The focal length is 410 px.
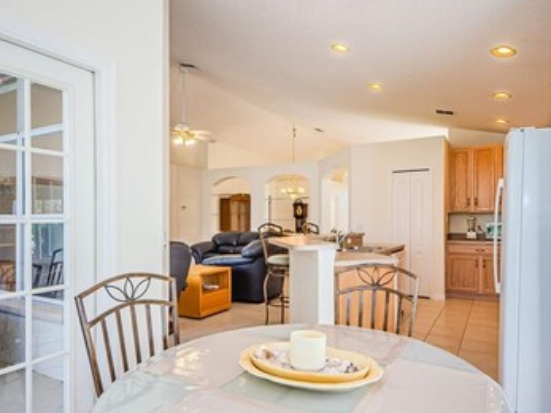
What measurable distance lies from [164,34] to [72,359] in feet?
5.88

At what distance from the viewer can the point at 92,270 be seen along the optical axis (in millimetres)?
2075

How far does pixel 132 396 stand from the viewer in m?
1.13

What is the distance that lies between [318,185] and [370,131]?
85.3 inches

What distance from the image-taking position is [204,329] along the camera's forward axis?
14.4 feet

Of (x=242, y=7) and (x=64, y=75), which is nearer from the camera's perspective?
(x=64, y=75)

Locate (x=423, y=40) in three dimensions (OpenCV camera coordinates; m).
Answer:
(1.14, -1.27, 3.05)

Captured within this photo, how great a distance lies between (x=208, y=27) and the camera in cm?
362

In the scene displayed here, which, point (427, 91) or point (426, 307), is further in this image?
point (426, 307)

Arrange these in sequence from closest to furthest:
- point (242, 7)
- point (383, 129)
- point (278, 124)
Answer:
point (242, 7) < point (383, 129) < point (278, 124)

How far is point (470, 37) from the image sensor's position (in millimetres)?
2882

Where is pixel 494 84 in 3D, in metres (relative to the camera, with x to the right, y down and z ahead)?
(2.15, -1.18, 3.83)

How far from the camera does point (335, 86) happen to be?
15.1 ft

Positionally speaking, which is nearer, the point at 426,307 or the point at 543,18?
the point at 543,18

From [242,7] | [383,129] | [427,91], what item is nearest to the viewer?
[242,7]

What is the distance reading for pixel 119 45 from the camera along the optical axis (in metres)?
2.15

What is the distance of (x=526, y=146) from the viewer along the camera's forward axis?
236 cm

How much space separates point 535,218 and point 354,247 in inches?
116

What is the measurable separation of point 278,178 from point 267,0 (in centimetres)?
780

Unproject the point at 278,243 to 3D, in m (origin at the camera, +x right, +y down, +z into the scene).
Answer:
(0.05, 0.35, 3.85)

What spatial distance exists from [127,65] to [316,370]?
5.88 feet

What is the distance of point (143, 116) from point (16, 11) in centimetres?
71

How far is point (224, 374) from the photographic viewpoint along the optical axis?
1252mm
